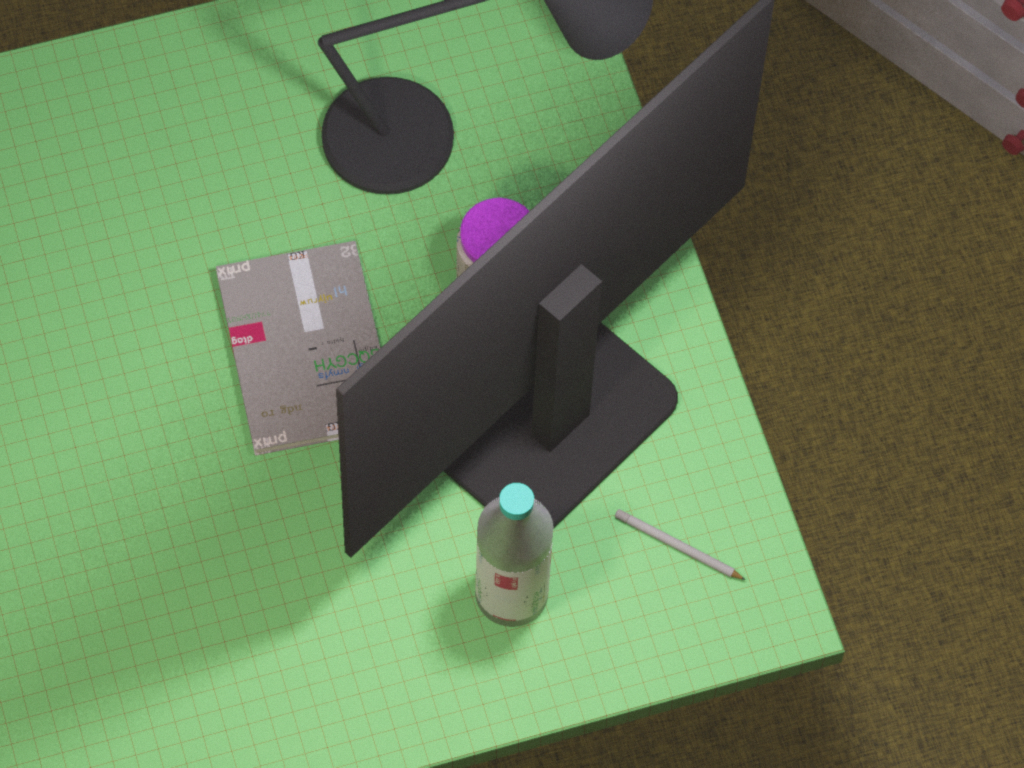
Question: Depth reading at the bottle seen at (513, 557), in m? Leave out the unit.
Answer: 3.13

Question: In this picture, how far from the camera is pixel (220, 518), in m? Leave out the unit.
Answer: 3.30

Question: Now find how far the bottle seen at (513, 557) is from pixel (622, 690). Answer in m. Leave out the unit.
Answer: 0.20

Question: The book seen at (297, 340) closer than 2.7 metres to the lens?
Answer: no

